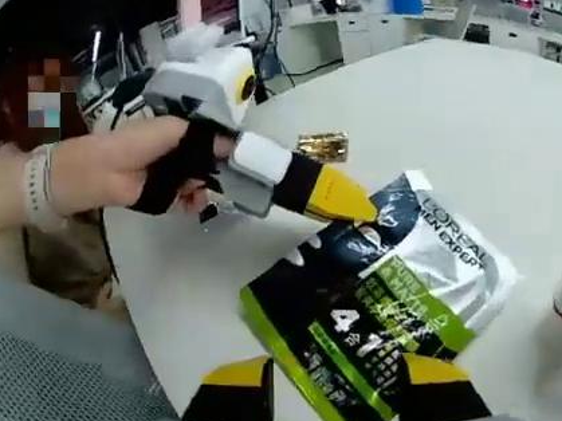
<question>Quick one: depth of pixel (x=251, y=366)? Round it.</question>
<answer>10 cm</answer>
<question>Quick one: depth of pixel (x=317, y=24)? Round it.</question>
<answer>315 cm</answer>
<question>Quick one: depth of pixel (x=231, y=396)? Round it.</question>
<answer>8 cm</answer>
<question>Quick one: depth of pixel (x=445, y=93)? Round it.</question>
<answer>37 cm</answer>
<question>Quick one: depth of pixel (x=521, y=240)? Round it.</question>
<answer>15 cm</answer>
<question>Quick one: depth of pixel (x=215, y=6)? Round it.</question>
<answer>46 cm</answer>
